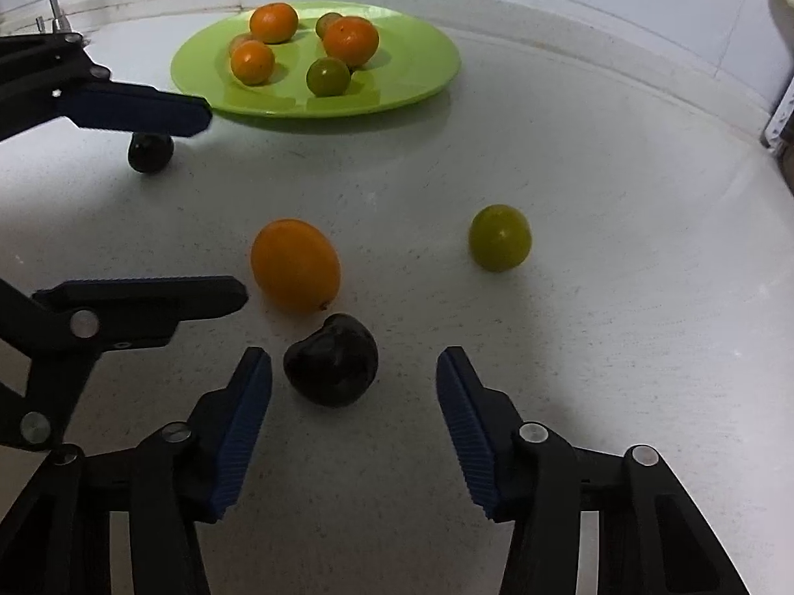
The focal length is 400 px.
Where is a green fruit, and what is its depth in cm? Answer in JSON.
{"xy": [500, 238], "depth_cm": 16.0}
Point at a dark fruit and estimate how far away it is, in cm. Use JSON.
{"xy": [330, 359], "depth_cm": 12.0}
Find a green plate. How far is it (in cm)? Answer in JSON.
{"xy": [412, 61], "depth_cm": 27.7}
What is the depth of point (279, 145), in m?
0.222
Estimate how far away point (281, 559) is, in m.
0.098
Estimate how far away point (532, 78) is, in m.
0.303
